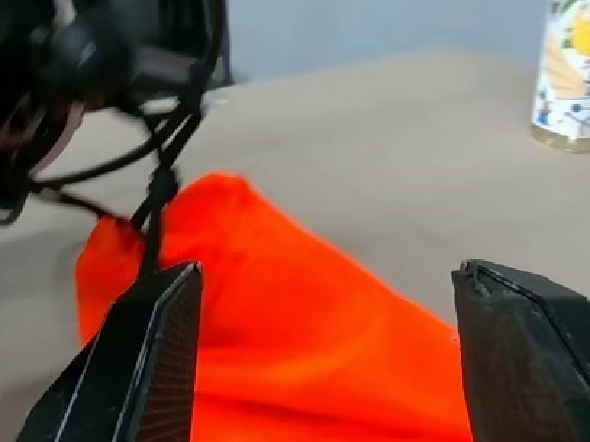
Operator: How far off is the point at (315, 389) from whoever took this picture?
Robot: 21.2 cm
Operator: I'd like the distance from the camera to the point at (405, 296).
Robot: 28.9 cm
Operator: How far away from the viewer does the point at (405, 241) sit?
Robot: 33.8 cm
